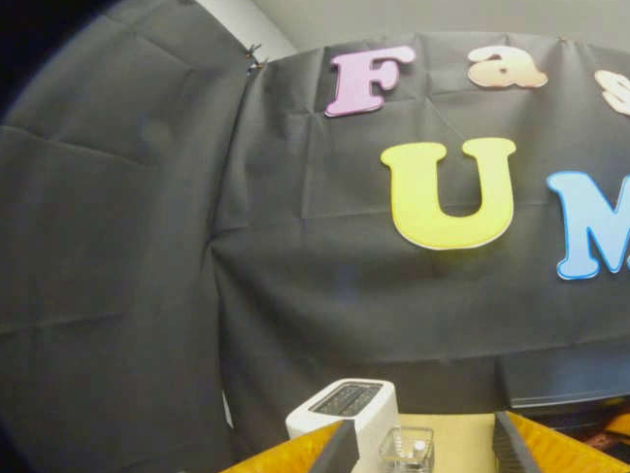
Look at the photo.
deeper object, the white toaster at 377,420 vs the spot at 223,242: the spot at 223,242
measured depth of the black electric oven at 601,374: 11 inches
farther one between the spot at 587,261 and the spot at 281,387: the spot at 281,387
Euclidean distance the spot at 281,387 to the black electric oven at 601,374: 30 inches
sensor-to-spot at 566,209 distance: 23 inches
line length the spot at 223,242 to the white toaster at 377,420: 26 inches
